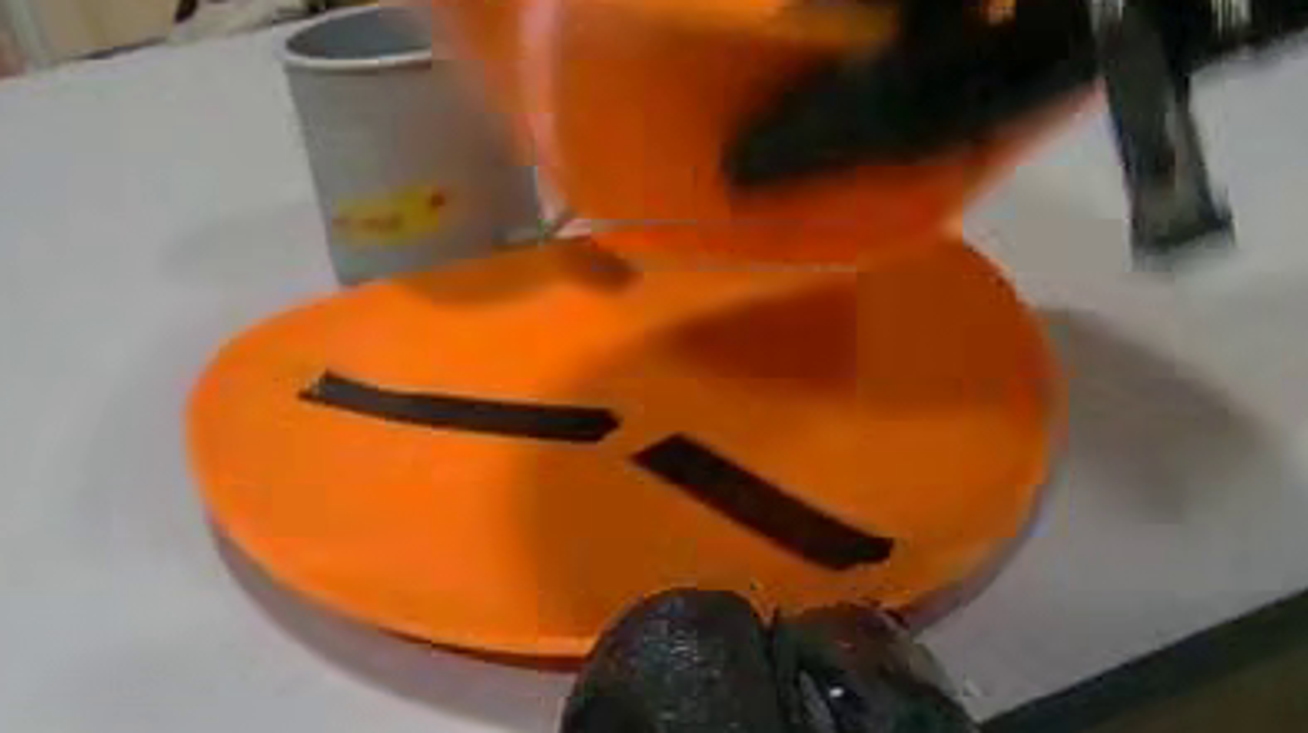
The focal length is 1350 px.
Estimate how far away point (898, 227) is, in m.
0.295
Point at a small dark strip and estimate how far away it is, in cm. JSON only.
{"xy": [685, 462], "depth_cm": 34.2}
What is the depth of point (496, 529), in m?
0.326
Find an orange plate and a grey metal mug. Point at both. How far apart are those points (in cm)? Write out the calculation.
Orange plate: at (891, 389), depth ≈ 36.0 cm
Grey metal mug: at (419, 180), depth ≈ 41.9 cm
Difference across the image ≈ 15.4 cm
Depth difference = 41.9 - 36.0 = 5.9 cm
Straight-line distance = sqrt(difference across the image^2 + depth difference^2) = sqrt(15.4^2 + 5.9^2) = 16.5 cm
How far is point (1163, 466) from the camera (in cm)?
33.2
